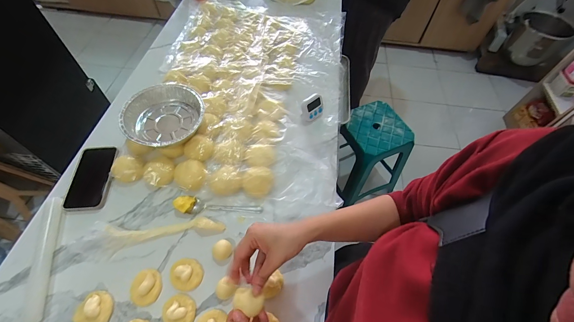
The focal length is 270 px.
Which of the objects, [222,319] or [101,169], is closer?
[222,319]

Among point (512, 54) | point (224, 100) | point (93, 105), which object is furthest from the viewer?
point (512, 54)

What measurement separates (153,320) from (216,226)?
0.586 feet

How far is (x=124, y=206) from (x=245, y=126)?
307mm

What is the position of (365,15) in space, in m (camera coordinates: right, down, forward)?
(0.408, -0.759, 1.391)

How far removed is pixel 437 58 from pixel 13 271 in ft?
9.232

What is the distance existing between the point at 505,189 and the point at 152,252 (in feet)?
1.754

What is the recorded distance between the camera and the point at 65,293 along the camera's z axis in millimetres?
463

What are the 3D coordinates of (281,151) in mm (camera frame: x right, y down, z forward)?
(-11, -20, 587)

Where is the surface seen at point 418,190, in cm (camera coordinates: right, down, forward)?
(19.4, 4.4, 39.5)

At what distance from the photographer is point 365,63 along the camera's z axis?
1565 millimetres

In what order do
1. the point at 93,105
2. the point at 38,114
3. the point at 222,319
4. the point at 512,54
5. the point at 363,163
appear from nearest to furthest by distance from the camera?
the point at 222,319
the point at 363,163
the point at 38,114
the point at 93,105
the point at 512,54

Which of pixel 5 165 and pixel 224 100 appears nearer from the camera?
pixel 224 100

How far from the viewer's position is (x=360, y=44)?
1498mm

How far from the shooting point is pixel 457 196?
0.257 metres

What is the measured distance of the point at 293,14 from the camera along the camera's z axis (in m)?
0.968

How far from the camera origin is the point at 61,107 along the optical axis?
144.2cm

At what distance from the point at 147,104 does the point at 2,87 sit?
3.730 feet

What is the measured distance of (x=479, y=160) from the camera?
0.261m

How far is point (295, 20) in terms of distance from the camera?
3.064 feet

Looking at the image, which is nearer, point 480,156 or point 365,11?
point 480,156

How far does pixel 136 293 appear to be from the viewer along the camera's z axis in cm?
44.9

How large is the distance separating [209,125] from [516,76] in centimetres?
260.0
